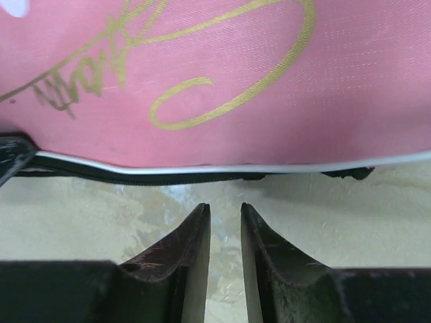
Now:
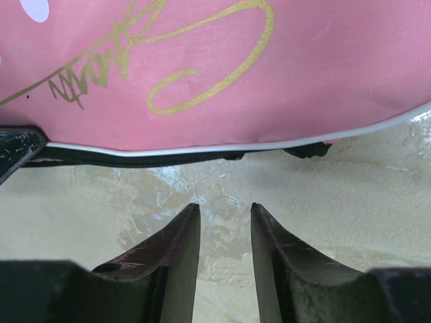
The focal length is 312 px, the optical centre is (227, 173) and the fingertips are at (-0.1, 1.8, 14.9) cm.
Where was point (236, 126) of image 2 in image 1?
[258, 146]
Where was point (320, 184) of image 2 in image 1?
[354, 208]
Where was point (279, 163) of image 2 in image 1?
[308, 185]
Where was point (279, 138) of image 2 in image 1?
[312, 161]
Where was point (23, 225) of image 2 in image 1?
[20, 236]
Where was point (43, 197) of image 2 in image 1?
[40, 208]
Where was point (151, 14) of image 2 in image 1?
[154, 8]
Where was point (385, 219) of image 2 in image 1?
[430, 248]
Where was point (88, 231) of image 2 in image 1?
[89, 246]
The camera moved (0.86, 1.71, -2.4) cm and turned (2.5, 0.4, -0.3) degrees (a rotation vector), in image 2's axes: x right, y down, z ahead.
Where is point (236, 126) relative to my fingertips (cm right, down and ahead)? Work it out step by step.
Same point in image 1: (258, 146)
Lens distortion: small
With the camera's turn undone = (258, 146) rotated by (-2.5, -0.4, 0.3) degrees = (256, 160)
Parallax in y = 160 - 126 = 34 px
Pixels from centre = 160 - 173 = -13 px
Depth = (focal length * move down - pixels from centre * move ahead) / parallax = (312 * 1.71 - (-13) * (-2.4)) / 34 = (533.52 - 31.2) / 34 = 502.32 / 34 = 14.8 cm
Right of the camera = (x - centre x) * depth / focal length = (236 - 227) * 14.8 / 312 = 0.4 cm
Down from the camera = (y - centre y) * depth / focal length = (126 - 173) * 14.8 / 312 = -2.2 cm
Offset = (right, down, depth) - fingertips = (0.4, -2.2, 14.8) - (-0.1, 1.8, 14.9) = (0.5, -4.0, -0.1) cm
Would closing now pinch that exact spot? no
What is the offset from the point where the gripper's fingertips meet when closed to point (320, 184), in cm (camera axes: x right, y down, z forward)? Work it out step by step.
Same point in image 1: (354, 208)
Lens distortion: small
With the camera's turn undone = (354, 208) rotated by (-2.5, -0.4, 0.3) degrees = (352, 222)
Parallax in y = 222 - 184 = 38 px
Pixels from centre = 222 - 173 = 49 px
Depth = (focal length * move down - pixels from centre * move ahead) / parallax = (312 * 1.71 - 49 * (-2.4)) / 38 = (533.52 - (-117.6)) / 38 = 651.12 / 38 = 17.1 cm
Right of the camera = (x - centre x) * depth / focal length = (320 - 227) * 17.1 / 312 = 5.1 cm
Down from the camera = (y - centre y) * depth / focal length = (184 - 173) * 17.1 / 312 = 0.6 cm
Offset = (right, down, depth) - fingertips = (5.1, 0.6, 17.1) - (-0.1, 1.8, 14.9) = (5.2, -1.2, 2.2) cm
Would closing now pinch that exact spot? no
